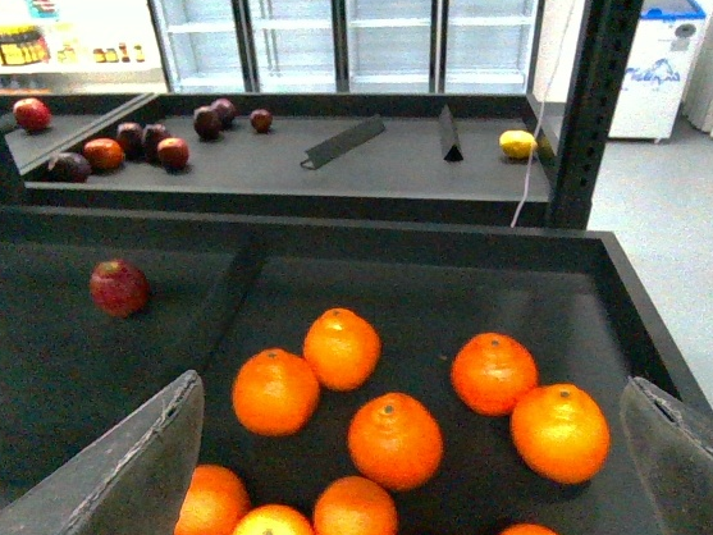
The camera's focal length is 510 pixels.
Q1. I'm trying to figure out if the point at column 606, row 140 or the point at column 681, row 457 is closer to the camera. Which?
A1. The point at column 681, row 457

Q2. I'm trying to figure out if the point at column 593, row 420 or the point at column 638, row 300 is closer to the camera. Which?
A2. The point at column 593, row 420

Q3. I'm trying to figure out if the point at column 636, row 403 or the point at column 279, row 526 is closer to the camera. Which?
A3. The point at column 636, row 403

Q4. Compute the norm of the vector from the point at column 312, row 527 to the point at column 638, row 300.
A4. 51.9 cm

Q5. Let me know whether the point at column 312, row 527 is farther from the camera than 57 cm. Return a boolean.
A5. False

